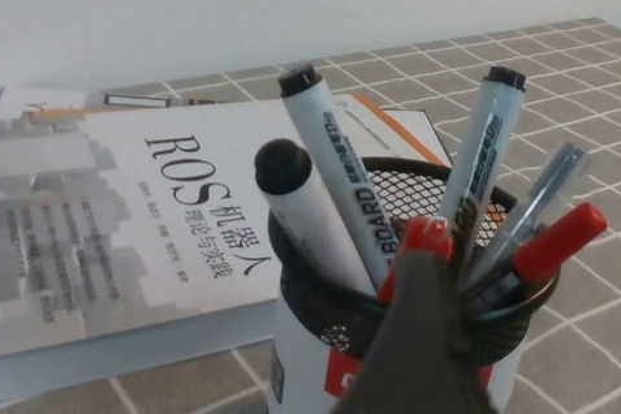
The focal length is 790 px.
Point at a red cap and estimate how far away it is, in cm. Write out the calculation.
Position in the image: (543, 255)
Edge pixels: (517, 274), (601, 214)
Size in the image = √((601 - 517)² + (274 - 214)²) = 103 px
Physical size ≈ 2.8 cm
Depth = focal length × physical size / size in the image = 790 × 2.8 / 103 = 21.5 cm
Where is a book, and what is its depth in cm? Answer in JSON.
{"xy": [100, 246], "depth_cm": 34.3}
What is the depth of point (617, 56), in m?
0.742
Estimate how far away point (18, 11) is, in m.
0.503
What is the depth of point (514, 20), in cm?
78.2
